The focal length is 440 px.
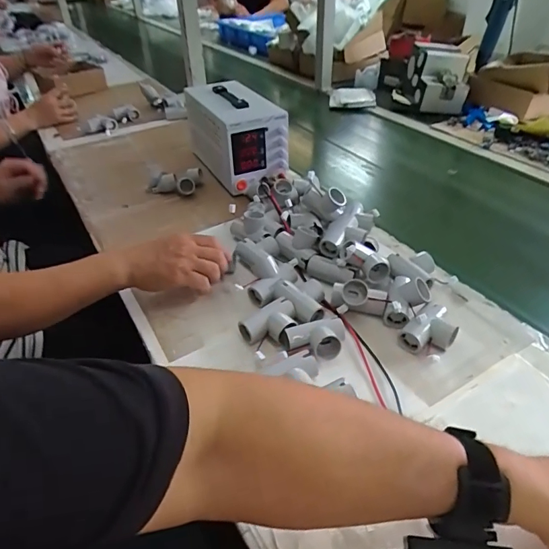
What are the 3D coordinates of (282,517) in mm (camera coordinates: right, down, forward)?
(5, 161, 291)

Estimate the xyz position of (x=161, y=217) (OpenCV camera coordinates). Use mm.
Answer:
(-223, -112, 863)

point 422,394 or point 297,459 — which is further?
point 422,394

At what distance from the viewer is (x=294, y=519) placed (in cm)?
29.3

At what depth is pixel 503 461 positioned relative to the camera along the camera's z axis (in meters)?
0.308

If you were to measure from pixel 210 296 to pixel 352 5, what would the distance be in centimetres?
130.0

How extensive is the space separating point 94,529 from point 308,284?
17.43 inches

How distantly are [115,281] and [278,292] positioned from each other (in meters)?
0.225

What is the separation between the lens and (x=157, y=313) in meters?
0.642

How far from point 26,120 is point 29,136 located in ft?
0.345

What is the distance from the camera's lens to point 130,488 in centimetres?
23.2

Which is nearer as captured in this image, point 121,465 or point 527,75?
point 121,465

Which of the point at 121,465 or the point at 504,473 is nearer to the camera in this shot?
the point at 121,465

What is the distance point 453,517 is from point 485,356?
11.33 inches

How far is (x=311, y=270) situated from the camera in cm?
68.0

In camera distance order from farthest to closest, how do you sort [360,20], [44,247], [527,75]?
[360,20] → [527,75] → [44,247]

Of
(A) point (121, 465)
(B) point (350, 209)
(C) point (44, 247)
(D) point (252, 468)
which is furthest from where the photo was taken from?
(C) point (44, 247)

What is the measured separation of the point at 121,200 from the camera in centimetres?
93.2

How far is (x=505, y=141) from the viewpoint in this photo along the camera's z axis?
1.068 meters

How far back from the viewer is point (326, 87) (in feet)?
4.983

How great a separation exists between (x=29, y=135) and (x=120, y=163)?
1.367 ft

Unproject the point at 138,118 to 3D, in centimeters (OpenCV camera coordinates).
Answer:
(-40.1, -46.1, 129.6)

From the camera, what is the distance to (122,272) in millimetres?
598
